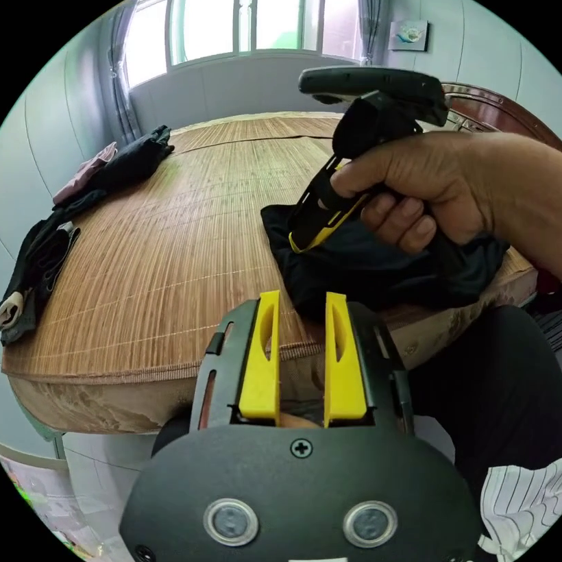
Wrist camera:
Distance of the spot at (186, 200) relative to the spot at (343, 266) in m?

approximately 0.318 m

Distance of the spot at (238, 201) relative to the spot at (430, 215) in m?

approximately 0.289 m

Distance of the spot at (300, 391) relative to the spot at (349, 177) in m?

approximately 0.203 m

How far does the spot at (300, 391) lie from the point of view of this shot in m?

approximately 0.187 m

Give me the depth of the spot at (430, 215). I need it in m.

approximately 0.107 m

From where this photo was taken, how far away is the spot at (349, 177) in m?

approximately 0.113 m

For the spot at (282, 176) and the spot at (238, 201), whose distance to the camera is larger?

the spot at (282, 176)

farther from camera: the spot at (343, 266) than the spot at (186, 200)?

no

